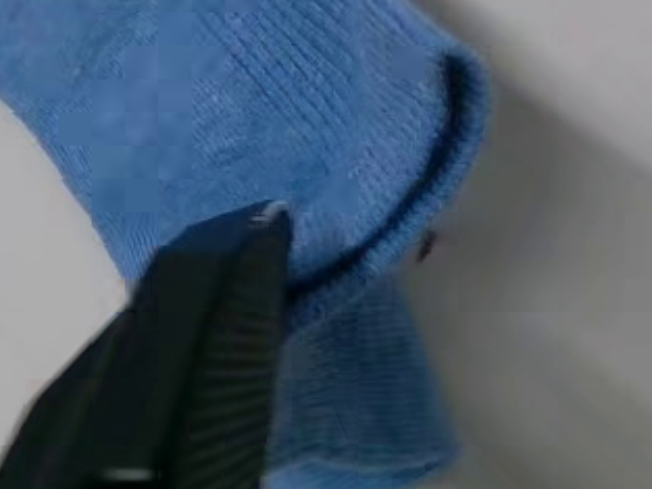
Q: what is distance of the spot at pixel [294, 244] to the camera
Use a full sentence.
A: The spot at pixel [294, 244] lies at roughly 11.8cm from the camera.
Q: Can you tell how far the spot at pixel [544, 477] is from the camera? Use a full sentence.
A: From the viewpoint of this photo, the spot at pixel [544, 477] is 12.0cm away.
Q: Please determine how far apart the spot at pixel [457, 471] and the spot at pixel [113, 333] are. Use a full sentence.
A: distance from the spot at pixel [457, 471] to the spot at pixel [113, 333] is roughly 6.8cm
